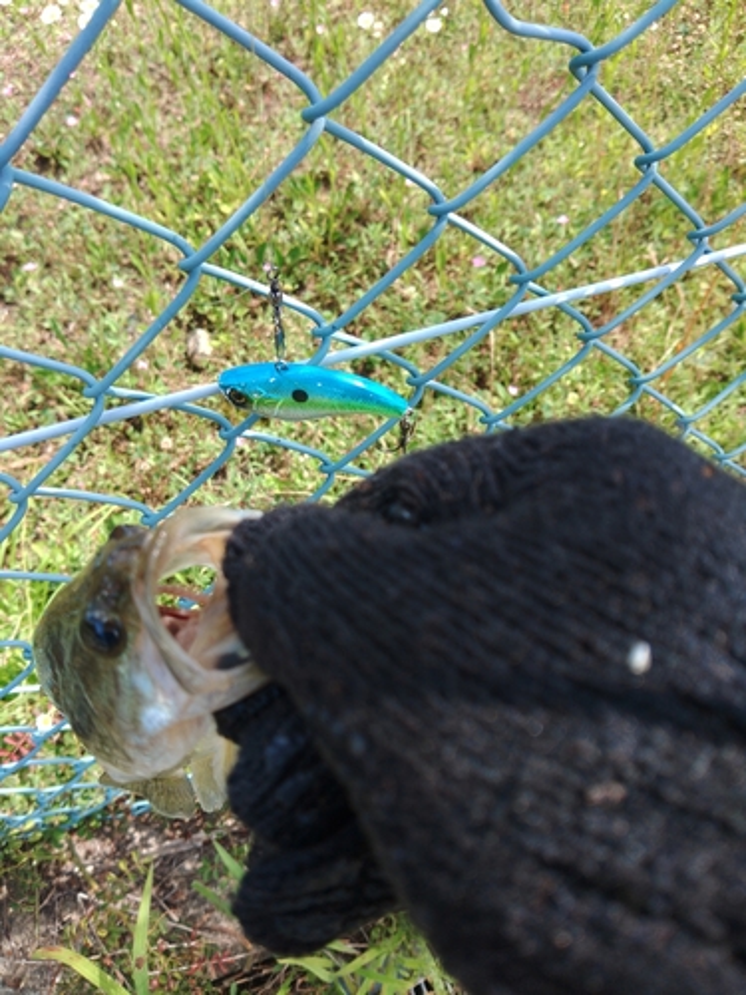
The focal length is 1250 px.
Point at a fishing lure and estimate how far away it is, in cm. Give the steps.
Position in the image: (307, 385)
Opposite edges: (225, 371), (410, 420)
Span in the image = sqrt((410 - 225)**2 + (420 - 371)**2) = 191 px
Physical span ~ 6.3 cm
Distance from the camera = focal length * physical span / span in the image = 1250 * 6.3 / 191 = 41.2 cm
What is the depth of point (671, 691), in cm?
30.0
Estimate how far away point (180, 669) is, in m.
0.348
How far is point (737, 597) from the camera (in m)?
0.309
